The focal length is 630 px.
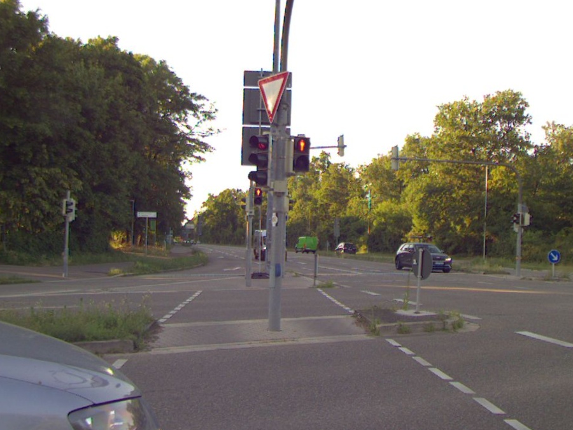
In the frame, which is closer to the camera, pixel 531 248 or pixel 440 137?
pixel 531 248

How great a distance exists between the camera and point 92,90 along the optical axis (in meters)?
38.5

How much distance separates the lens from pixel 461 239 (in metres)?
76.0

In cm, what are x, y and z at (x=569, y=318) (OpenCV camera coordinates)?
(533, 189, 1186)

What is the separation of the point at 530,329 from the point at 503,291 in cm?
822

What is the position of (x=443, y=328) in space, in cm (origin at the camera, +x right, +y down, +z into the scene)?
(261, 181, 1039)

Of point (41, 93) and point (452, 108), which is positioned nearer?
point (41, 93)

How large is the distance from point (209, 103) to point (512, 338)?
5672cm

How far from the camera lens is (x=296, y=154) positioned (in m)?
10.1

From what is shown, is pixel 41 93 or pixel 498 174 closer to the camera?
pixel 41 93

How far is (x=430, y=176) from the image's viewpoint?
247 ft

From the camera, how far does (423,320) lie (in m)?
10.7

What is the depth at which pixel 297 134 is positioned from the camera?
10039mm

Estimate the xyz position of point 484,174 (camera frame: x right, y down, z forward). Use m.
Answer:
(22.86, -4.40, 72.82)

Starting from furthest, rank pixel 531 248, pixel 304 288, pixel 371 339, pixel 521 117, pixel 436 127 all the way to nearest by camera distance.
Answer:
1. pixel 436 127
2. pixel 521 117
3. pixel 531 248
4. pixel 304 288
5. pixel 371 339

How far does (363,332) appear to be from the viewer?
9829 millimetres

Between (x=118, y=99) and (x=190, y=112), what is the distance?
2121 centimetres

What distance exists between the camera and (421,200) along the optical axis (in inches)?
2937

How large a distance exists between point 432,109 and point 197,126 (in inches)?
1200

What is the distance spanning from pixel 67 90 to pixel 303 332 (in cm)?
3056

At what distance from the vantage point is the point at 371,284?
2025cm

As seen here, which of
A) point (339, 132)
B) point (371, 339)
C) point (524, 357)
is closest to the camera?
point (524, 357)

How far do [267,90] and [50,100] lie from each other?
85.7 feet
